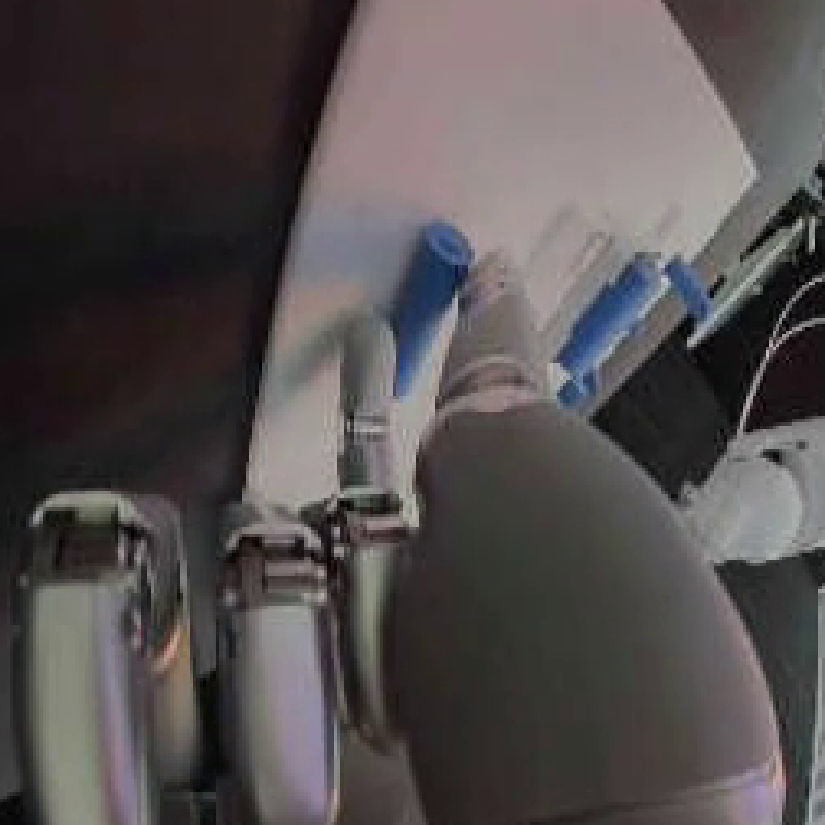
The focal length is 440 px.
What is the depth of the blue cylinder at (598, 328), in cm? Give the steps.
True span ~ 6.0 cm
Edges: (563, 367), (655, 266)
Span in the image = sqrt((655 - 563)**2 + (367 - 266)**2) = 137 px
Depth = focal length * true span / span in the image = 440 * 6.0 / 137 = 19.3 cm
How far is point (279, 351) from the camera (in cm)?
11.1
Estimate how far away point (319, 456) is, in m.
0.17
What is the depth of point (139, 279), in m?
0.07
